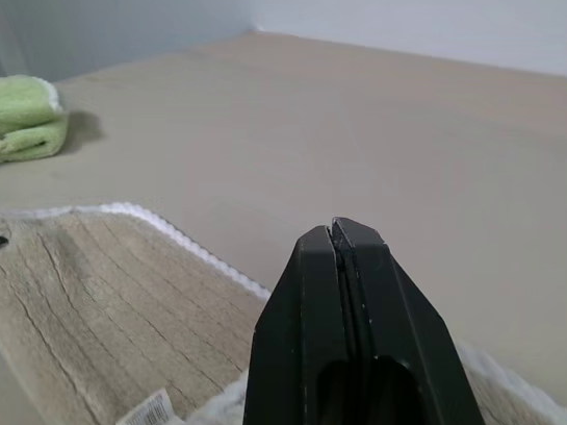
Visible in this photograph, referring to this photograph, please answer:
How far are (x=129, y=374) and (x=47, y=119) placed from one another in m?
0.351

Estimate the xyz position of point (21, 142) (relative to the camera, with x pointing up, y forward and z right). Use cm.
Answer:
(7.1, 41.6, -26.4)

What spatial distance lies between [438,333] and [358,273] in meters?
0.016

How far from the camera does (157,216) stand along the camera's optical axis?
30.9 cm

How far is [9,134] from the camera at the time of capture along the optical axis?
0.417 m

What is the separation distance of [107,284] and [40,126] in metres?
0.278

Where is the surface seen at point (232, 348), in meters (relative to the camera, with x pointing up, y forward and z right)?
(-0.066, 0.199, -0.025)

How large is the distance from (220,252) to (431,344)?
0.710ft

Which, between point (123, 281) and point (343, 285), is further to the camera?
point (123, 281)

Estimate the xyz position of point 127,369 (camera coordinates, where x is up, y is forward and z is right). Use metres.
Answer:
(-0.073, 0.192, -0.073)

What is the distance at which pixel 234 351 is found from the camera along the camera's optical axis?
19.7 cm

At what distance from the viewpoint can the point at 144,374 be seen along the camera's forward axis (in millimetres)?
189

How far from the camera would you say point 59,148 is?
0.435 meters

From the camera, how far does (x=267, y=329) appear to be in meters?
0.064

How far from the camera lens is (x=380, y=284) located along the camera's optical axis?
0.219 ft

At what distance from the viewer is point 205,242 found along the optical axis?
0.912 ft

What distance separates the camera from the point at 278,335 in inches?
2.46

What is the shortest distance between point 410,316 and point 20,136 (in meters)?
0.463

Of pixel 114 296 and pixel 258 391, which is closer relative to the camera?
pixel 258 391

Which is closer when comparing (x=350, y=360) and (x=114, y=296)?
(x=350, y=360)
